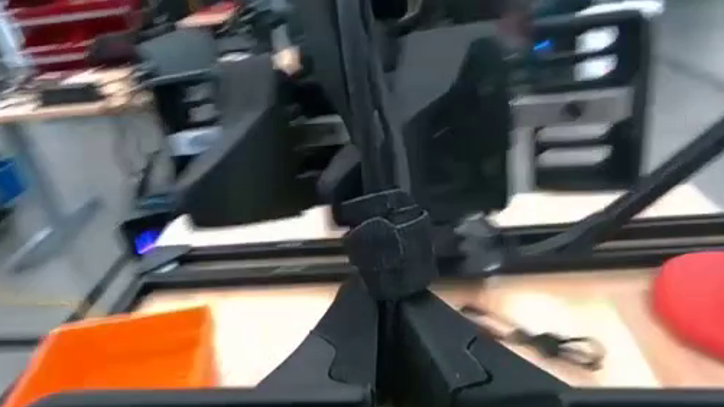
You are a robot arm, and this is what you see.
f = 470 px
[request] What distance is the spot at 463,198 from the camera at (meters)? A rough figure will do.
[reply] 0.14 meters
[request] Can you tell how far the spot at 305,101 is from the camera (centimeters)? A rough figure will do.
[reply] 17 centimeters
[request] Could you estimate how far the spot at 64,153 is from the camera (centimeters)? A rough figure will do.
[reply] 372 centimeters
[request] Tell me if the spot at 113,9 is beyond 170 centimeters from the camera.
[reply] Yep
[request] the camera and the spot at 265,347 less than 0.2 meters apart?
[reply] Nope
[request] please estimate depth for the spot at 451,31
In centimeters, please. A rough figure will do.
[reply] 14 centimeters
